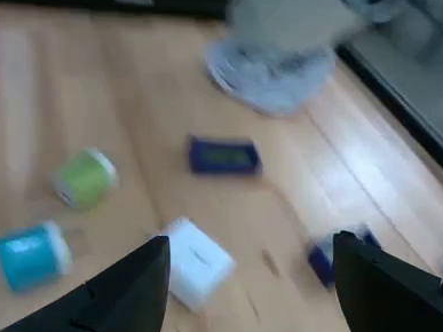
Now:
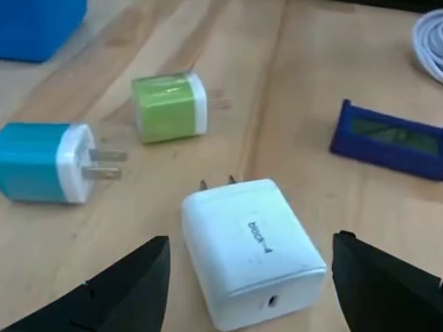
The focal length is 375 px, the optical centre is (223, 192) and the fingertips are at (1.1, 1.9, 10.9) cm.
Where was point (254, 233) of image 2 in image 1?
[199, 258]
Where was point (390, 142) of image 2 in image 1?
[226, 161]
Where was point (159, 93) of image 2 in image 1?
[85, 175]
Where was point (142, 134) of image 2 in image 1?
[77, 205]
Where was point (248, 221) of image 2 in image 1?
[193, 253]
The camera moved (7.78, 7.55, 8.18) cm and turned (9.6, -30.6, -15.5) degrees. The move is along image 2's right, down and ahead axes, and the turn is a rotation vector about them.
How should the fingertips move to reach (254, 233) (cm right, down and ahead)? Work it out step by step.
Match in image 1: (199, 258)
Lens distortion: small
Without the rotation = (199, 258) rotated by (-9.6, 30.6, 15.5) degrees = (385, 357)
Disparity in x = 385 - 254 = 131 px
Pixels from centre = 385 - 223 = 162 px
Depth = (focal length · move right - pixels from centre · move ahead) / disparity = (375 · 7.78 - 162 · 8.18) / 131 = (2917.5 - 1325.16) / 131 = 1592.34 / 131 = 12.2 cm
Right of the camera = (x - centre x) · depth / focal length = (254 - 223) · 12.2 / 375 = 1.0 cm
Down from the camera = (y - centre y) · depth / focal length = (233 - 192) · 12.2 / 375 = 1.3 cm
Offset = (right, down, depth) - fingertips = (1.0, 1.3, 12.2) - (1.1, 1.9, 10.9) = (-0.1, -0.6, 1.3) cm
Between the fingers? maybe
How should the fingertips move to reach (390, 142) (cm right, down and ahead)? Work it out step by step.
Match in image 1: (226, 161)
Lens distortion: small
Without the rotation = (226, 161) rotated by (-9.6, 30.6, 15.5) degrees = (447, 258)
Disparity in y = 258 - 142 = 116 px
Pixels from centre = 258 - 192 = 66 px
Depth = (focal length · move down - pixels from centre · move ahead) / disparity = (375 · 7.55 - 66 · 8.18) / 116 = (2831.25 - 539.88) / 116 = 2291.37 / 116 = 19.8 cm
Right of the camera = (x - centre x) · depth / focal length = (390 - 223) · 19.8 / 375 = 8.8 cm
Down from the camera = (y - centre y) · depth / focal length = (142 - 192) · 19.8 / 375 = -2.6 cm
Offset = (right, down, depth) - fingertips = (8.8, -2.6, 19.8) - (1.1, 1.9, 10.9) = (7.7, -4.5, 8.9) cm
Between the fingers? no
